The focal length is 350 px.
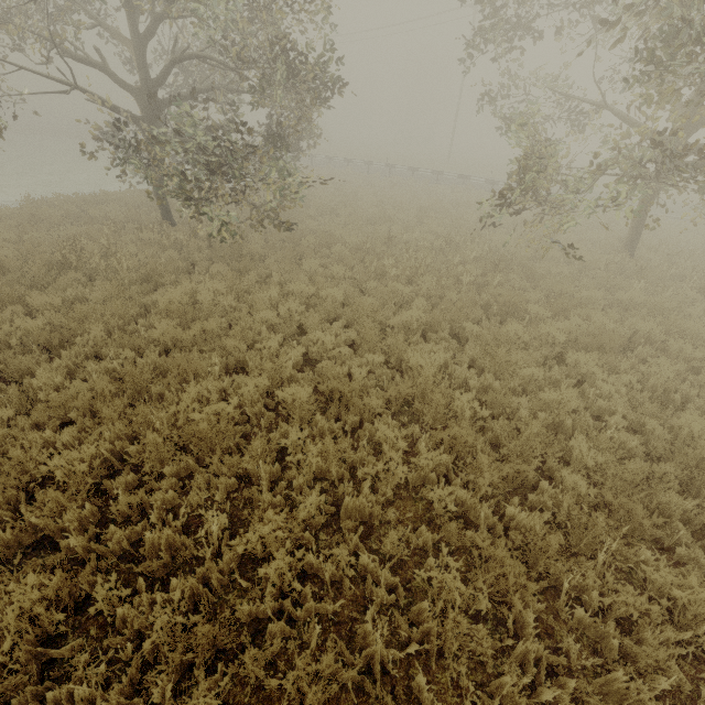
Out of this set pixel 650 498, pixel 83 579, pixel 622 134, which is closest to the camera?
pixel 83 579

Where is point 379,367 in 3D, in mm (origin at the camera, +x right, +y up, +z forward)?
(495, -273, 6469)

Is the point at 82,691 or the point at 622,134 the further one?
the point at 622,134

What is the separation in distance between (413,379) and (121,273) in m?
7.78

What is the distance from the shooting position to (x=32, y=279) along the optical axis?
27.7ft

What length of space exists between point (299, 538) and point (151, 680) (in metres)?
1.58

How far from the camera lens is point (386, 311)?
8.10 metres

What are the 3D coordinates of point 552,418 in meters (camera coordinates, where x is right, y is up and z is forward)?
(3.23, -1.06, 5.69)

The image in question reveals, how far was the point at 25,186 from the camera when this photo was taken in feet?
67.4

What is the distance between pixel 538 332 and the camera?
7387 millimetres

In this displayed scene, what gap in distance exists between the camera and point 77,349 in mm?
6160

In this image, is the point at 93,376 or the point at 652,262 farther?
the point at 652,262

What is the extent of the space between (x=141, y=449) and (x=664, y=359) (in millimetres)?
9150

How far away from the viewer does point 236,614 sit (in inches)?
120

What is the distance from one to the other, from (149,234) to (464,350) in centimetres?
1015

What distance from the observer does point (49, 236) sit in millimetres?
11320

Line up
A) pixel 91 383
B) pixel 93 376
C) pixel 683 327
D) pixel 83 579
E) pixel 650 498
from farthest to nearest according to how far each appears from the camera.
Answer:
1. pixel 683 327
2. pixel 93 376
3. pixel 91 383
4. pixel 650 498
5. pixel 83 579

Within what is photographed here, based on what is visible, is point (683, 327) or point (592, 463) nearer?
point (592, 463)

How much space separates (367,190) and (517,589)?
2047 cm

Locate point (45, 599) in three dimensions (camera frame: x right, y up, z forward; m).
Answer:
(-2.89, -2.33, 3.32)

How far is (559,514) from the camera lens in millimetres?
4359

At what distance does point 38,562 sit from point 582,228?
63.2ft
